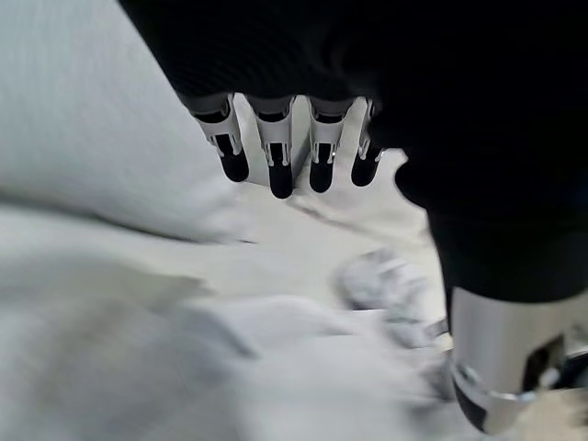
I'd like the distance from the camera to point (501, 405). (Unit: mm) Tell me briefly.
From the lens, point (501, 405) is about 78 millimetres away.

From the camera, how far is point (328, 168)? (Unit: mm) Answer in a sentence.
The estimated depth of point (328, 168) from the camera is 178 millimetres.

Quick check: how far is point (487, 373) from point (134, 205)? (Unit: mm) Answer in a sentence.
Measured in 3D, the distance from point (487, 373) to point (134, 205) is 268 millimetres.

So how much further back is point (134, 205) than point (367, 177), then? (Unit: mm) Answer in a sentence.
Along the optical axis, point (134, 205) is offset behind point (367, 177) by 74 millimetres.

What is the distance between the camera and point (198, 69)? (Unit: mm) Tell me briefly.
The camera depth at point (198, 69) is 69 millimetres.

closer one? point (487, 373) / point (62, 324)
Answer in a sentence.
The nearer to the camera, of point (487, 373) and point (62, 324), is point (487, 373).

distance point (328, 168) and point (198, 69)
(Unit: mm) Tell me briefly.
Point (328, 168) and point (198, 69) sit about 117 millimetres from each other.

